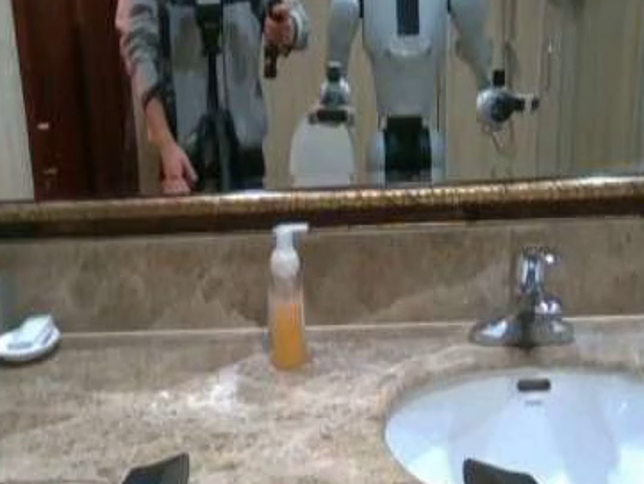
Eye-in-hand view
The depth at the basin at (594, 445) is 665 mm.
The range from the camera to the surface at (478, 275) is 774 mm.
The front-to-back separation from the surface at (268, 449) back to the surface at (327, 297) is 238 mm.
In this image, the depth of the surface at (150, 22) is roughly 1438 mm.
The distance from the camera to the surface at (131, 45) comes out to 1416 mm.
